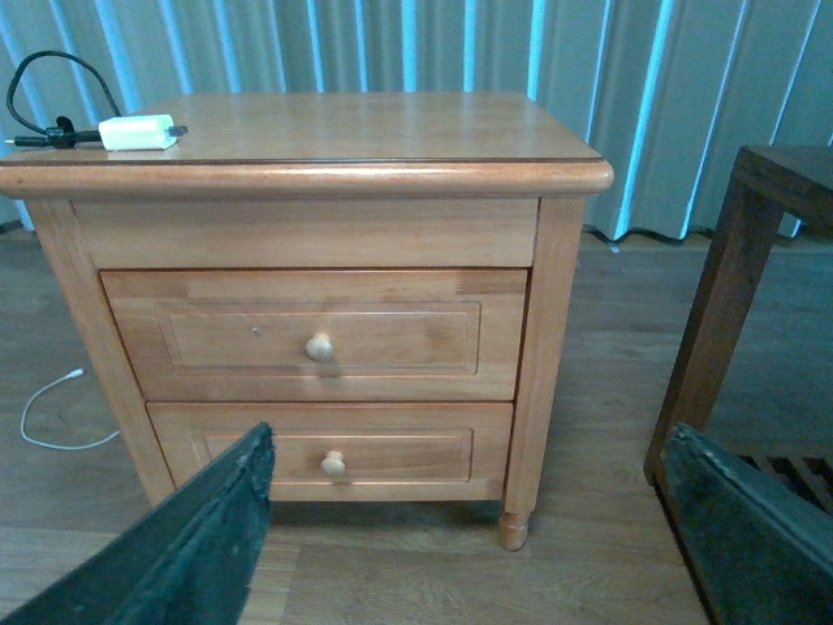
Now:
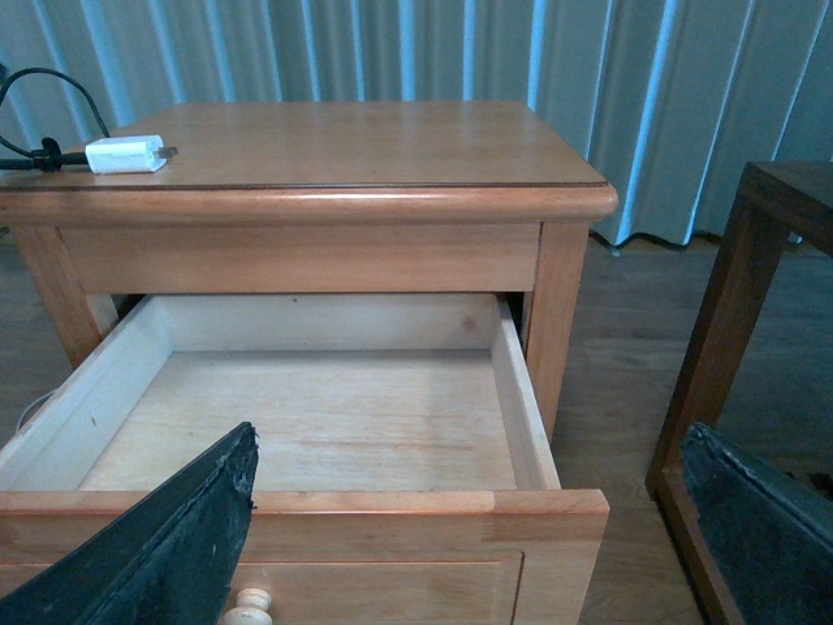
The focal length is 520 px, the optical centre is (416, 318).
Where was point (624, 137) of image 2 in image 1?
[622, 134]
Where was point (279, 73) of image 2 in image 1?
[282, 70]
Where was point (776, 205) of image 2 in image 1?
[768, 186]
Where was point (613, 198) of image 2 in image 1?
[609, 173]
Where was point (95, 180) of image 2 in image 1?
[108, 156]
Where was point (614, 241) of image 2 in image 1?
[613, 236]
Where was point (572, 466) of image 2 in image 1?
[571, 453]
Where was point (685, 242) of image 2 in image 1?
[681, 237]
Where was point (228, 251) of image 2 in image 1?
[236, 226]
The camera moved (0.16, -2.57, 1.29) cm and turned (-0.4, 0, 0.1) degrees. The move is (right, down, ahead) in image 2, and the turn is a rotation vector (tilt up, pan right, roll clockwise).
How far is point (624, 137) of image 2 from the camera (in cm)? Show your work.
In image 1: (622, 134)
Lens distortion: small
Without the rotation = (622, 134) rotated by (0.4, 0, -0.1) degrees = (622, 130)
Shift in y = 130 - 137 = -7 px, too small to triangulate
Depth by eye ≈ 140.8 cm
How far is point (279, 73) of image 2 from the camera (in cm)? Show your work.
In image 1: (282, 70)
Lens distortion: small
Without the rotation = (282, 70) rotated by (0.4, 0, -0.1) degrees = (281, 66)
Shift in y = 66 - 73 = -7 px, too small to triangulate
Depth by eye ≈ 125.4 cm
